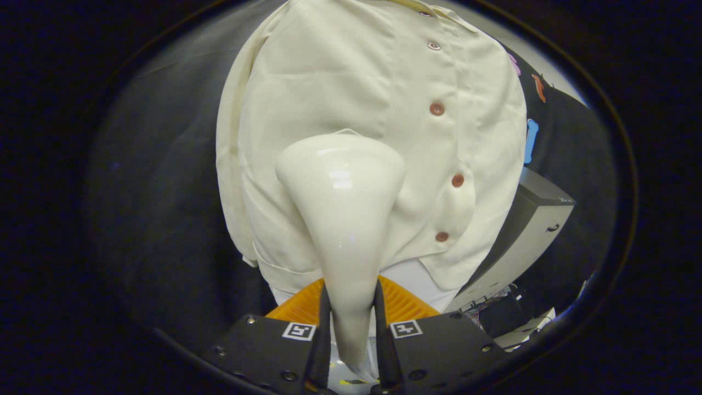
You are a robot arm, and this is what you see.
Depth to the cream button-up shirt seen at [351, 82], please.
It's 11.6 cm away.

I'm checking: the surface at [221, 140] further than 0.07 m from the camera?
yes

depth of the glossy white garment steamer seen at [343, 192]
About 11.5 cm.

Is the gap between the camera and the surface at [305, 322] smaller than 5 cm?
no

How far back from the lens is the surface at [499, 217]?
Its depth is about 18.5 cm.

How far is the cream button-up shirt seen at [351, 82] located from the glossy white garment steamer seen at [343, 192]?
It's about 10.7 cm.

